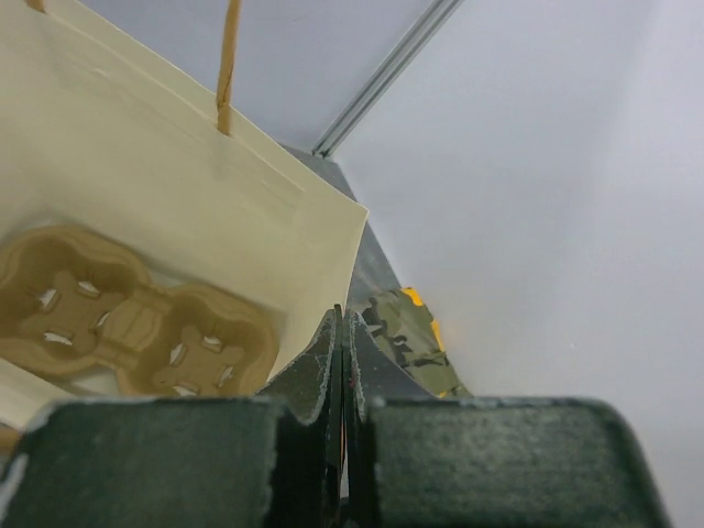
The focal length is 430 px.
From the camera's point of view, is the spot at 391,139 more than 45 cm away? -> yep
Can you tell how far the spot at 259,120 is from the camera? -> I'd estimate 86.0 cm.
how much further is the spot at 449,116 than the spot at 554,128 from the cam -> Close to 12.5 cm.
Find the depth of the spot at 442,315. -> About 74.5 cm from the camera.
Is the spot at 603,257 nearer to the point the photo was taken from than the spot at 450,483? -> nope
